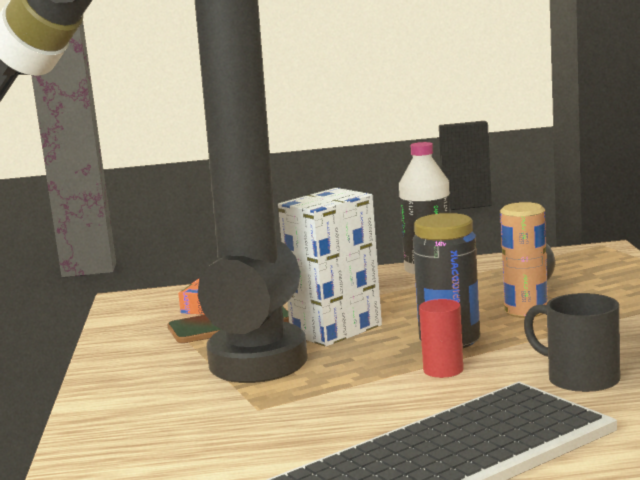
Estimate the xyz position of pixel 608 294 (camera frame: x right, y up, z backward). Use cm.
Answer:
(36.7, -6.9, -143.8)

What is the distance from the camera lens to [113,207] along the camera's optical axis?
5.050 metres

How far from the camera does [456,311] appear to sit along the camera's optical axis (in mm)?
1209

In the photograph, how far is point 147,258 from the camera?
418.9 centimetres

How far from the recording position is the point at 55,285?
12.961ft

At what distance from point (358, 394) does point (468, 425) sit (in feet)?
0.549

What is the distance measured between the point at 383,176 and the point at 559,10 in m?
1.822

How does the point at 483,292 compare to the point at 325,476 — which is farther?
the point at 483,292

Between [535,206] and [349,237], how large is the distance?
9.01 inches

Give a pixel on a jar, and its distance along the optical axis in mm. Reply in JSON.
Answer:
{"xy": [448, 267], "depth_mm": 1265}

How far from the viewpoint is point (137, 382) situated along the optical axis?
50.58 inches

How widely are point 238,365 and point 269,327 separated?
5.5 centimetres

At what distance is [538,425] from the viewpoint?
1.053 meters

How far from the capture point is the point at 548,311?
1.168 meters

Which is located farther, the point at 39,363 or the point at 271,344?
the point at 39,363

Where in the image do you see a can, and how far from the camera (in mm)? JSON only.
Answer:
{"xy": [523, 257], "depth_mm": 1355}

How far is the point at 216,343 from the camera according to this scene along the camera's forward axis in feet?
4.209

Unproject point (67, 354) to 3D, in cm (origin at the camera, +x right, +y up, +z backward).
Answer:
(-72.9, -33.1, -326.8)

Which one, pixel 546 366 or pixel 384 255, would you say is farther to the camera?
pixel 384 255
